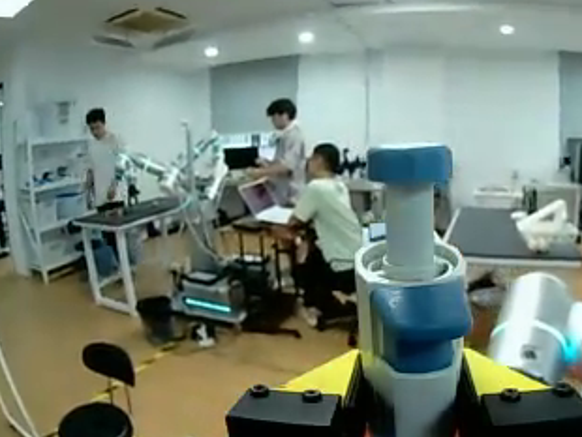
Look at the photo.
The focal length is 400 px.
[request] Tell me the distance from the camera to point (x=541, y=376). In feet, please.
[reply] I'd say 1.1 feet.
[request] Is point (x=481, y=297) nearer the camera than point (x=199, y=120) is? Yes or no?
[reply] Yes.
[request] Estimate the camera's range to point (x=192, y=169). In feet, please.
[reply] It's about 10.4 feet away.
[request] In the actual world, point (x=199, y=120) is how far from point (x=481, y=297)? In feet, please.
[reply] approx 18.1 feet
[request] Give the depth of point (x=271, y=72) relative to the camera. In feet, please.
[reply] The camera is 19.1 feet from point (x=271, y=72).
[request] Depth reading at point (x=477, y=17)? In feet, please.
[reply] Roughly 10.7 feet.
